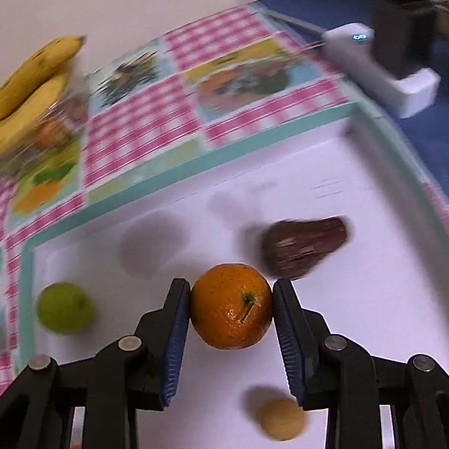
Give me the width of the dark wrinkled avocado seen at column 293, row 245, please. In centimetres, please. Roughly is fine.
My estimate is 3 cm.
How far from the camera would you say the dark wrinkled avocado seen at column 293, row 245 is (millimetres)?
I'd say 150 mm.
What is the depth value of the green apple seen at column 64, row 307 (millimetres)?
About 170 mm from the camera.
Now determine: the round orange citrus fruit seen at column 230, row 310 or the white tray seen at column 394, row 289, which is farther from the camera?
The white tray.
